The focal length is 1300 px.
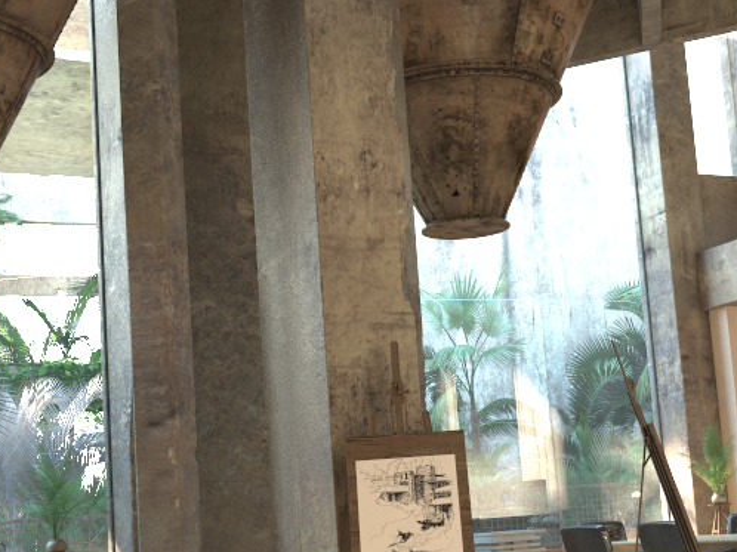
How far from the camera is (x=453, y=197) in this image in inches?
460

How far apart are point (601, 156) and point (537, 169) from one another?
3.69 m

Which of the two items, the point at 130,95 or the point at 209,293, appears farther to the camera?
the point at 209,293

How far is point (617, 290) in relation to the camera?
56027 millimetres

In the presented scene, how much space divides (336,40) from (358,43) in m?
0.15

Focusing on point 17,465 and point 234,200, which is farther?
point 17,465

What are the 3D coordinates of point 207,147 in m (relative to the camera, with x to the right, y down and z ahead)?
(-1.42, -1.14, 11.67)

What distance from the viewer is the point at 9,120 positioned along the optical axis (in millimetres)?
10220

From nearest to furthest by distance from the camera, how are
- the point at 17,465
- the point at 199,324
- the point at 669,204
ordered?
the point at 199,324 → the point at 669,204 → the point at 17,465

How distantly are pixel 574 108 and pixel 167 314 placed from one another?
53.8m

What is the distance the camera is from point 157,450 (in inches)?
349

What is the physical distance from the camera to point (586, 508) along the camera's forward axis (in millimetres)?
51591

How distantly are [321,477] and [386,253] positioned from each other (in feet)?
4.78

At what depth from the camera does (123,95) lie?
370 inches

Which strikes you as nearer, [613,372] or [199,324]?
[199,324]

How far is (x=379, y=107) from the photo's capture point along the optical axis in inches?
330

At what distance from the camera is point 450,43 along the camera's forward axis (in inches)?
445

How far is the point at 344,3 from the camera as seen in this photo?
8430mm

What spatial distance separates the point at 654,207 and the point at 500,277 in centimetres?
3822

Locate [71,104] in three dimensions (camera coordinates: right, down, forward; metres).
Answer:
(-11.33, -6.53, 50.49)

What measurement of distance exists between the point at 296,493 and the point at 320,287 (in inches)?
53.5

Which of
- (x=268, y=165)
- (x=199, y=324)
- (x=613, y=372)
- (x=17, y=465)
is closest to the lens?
(x=268, y=165)

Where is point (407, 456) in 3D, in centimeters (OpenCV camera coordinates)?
(23, 105, 749)
